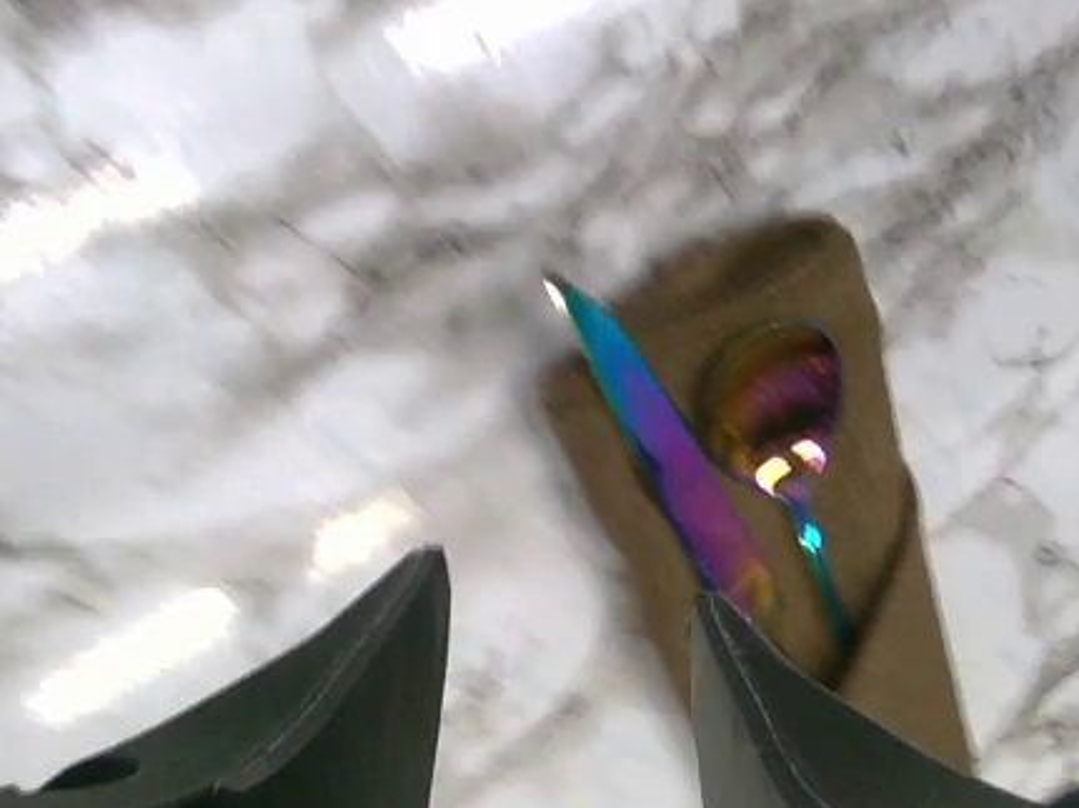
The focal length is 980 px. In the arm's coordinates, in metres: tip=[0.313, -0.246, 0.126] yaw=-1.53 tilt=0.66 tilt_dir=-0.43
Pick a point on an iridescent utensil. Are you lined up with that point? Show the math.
Iridescent utensil: at (687, 484)
Where the gripper would land if it went straight down: (432, 438)
Error right in the picture ≈ 0.061 m
Error up in the picture ≈ -0.011 m
Picture right, in the arm's axes = (cos(yaw), sin(yaw)) = (cos(-1.53), sin(-1.53)) = (0.041, -0.999)
Picture up, in the arm's axes = (-sin(yaw), cos(yaw)) = (0.999, 0.041)
Move = error right · picture right + error up · picture up = 0.061 · (0.041, -0.999) + (-0.011) · (0.999, 0.041) = (-0.008, -0.061) m
Goal = tip + move = (0.313, -0.246) + (-0.008, -0.061) = (0.305, -0.307) m
Length of the move = √((-0.008)² + (-0.061)²) = 0.062 m
Lined up (within 0.02 m)? 0.062 ≥ 0.02, so no
